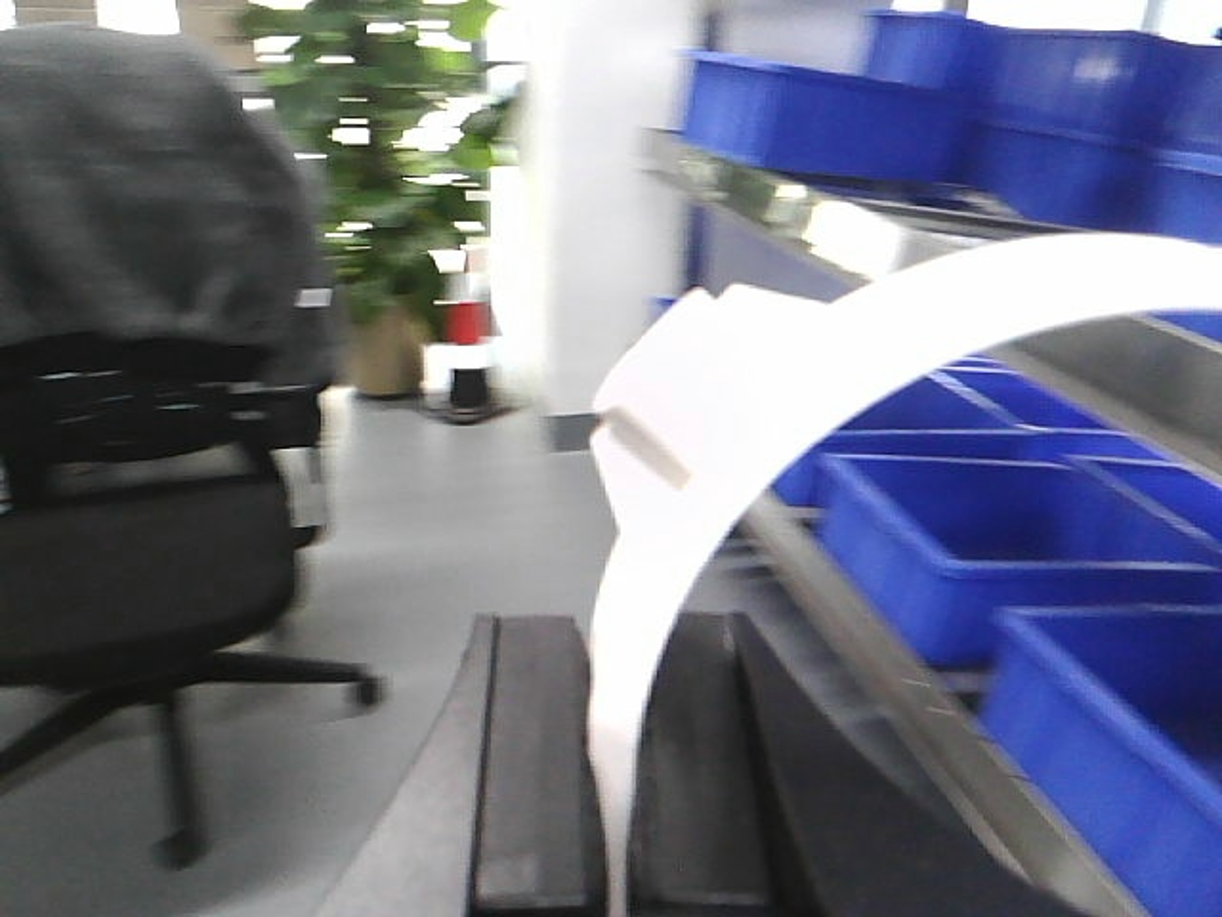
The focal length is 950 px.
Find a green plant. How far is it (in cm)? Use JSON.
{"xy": [367, 67], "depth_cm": 243.0}
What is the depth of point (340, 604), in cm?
203.3
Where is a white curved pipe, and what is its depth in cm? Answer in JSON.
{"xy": [745, 377], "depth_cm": 10.0}
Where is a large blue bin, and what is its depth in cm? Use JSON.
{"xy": [1104, 698], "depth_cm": 98.9}
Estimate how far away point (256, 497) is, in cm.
149.9
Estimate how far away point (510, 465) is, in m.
2.598
